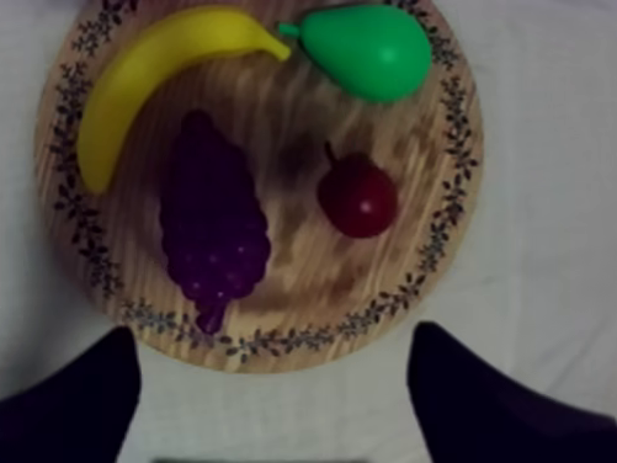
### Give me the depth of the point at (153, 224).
28cm.

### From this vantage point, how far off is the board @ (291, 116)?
29cm.

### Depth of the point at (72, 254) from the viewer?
27cm.

